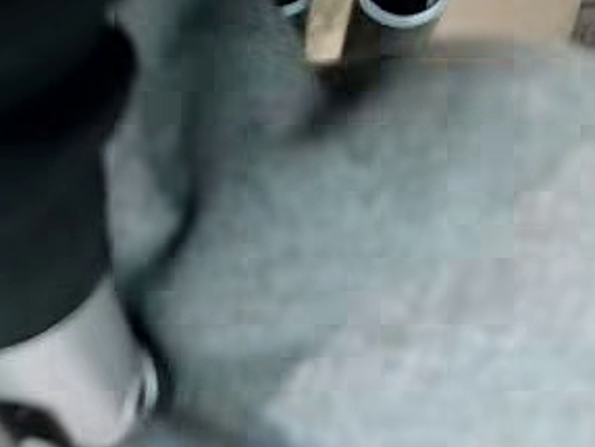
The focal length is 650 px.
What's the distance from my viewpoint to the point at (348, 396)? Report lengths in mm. 123 mm.
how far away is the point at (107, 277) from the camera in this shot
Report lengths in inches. 4.3 in.
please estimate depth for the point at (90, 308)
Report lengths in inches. 4.2 in.
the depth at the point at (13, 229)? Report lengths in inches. 3.4 in.
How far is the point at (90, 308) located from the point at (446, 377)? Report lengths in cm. 6.4 cm.
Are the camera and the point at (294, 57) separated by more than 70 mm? Yes.
